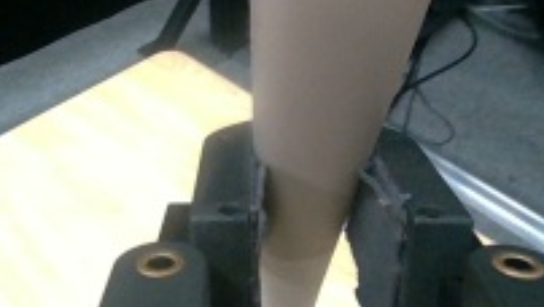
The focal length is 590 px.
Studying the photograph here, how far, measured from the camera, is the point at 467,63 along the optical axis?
1758 millimetres

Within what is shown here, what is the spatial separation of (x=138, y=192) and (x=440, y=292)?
1.518 ft

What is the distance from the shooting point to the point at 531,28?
1898 mm

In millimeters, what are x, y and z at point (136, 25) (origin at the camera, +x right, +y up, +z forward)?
(-425, 400, 1805)

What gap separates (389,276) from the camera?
0.080 meters

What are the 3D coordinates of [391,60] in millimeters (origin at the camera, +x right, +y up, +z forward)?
(15, 12, 75)

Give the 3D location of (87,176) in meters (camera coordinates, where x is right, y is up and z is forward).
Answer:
(-0.169, -0.021, 0.528)

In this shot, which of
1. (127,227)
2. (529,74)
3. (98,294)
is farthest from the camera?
(529,74)

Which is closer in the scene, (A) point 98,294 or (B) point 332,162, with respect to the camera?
(B) point 332,162

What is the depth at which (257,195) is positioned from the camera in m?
0.081

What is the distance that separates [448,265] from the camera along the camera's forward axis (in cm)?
7.7

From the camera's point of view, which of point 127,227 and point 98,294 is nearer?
point 98,294

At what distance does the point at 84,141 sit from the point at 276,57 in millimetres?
518

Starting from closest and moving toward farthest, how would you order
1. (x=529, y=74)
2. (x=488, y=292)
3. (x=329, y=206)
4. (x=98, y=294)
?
(x=488, y=292) → (x=329, y=206) → (x=98, y=294) → (x=529, y=74)

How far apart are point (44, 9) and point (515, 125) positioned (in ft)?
4.157

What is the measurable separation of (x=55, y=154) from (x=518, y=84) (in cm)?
146.4

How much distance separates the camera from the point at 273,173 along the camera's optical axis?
9.0cm

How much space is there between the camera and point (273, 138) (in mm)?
85

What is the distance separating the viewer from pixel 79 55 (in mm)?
1686

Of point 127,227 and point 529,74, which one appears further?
point 529,74

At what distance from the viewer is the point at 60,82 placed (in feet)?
5.215

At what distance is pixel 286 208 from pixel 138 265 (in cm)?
3.0
